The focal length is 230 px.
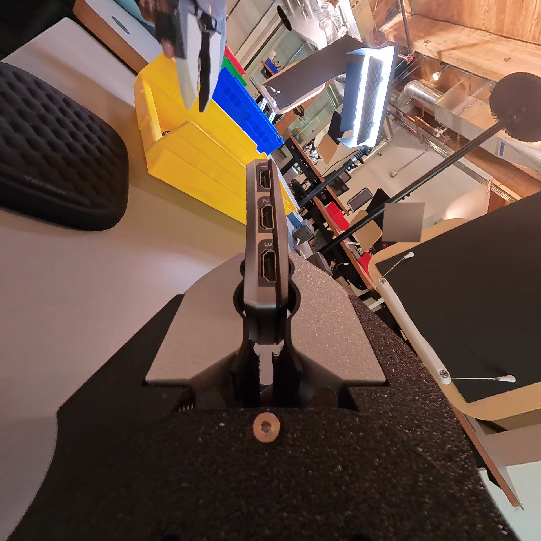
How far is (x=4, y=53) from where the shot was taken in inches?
24.82

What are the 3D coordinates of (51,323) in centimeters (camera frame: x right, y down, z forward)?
(-14.7, 3.6, 15.3)

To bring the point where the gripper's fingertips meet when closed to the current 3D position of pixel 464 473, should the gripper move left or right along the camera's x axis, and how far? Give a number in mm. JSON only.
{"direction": "right", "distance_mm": 42}

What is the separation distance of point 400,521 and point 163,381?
5.8 centimetres

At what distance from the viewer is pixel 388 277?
1.610 feet

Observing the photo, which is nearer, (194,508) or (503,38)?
(194,508)

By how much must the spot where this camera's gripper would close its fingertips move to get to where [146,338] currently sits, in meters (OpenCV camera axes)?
(-0.039, 0.031, -0.070)

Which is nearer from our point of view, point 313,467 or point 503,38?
point 313,467

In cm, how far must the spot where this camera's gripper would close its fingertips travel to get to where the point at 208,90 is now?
32.0

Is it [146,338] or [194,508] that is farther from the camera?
[146,338]

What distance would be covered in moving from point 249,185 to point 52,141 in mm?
220

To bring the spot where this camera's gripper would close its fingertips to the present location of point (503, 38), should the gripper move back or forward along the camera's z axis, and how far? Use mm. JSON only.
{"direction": "forward", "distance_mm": 2629}

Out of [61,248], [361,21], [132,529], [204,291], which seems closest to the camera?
[132,529]

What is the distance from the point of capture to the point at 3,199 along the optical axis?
0.165 metres

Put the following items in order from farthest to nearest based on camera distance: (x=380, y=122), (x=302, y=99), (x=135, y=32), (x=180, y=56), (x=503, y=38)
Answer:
(x=503, y=38), (x=302, y=99), (x=380, y=122), (x=135, y=32), (x=180, y=56)

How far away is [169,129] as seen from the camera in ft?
1.487

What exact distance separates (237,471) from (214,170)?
1.206ft

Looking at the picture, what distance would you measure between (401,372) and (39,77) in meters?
0.451

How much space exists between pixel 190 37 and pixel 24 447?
1.293 feet

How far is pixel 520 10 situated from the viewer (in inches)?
97.11

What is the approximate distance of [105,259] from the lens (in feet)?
0.678

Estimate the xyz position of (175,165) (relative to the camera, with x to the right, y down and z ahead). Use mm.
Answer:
(-136, -150, 323)

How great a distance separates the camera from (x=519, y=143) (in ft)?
8.305

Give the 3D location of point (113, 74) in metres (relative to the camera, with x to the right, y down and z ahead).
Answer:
(-0.285, -0.355, 0.411)

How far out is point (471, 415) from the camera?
14.16 inches

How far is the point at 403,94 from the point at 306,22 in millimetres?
2931

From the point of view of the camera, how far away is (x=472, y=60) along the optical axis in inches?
114.62
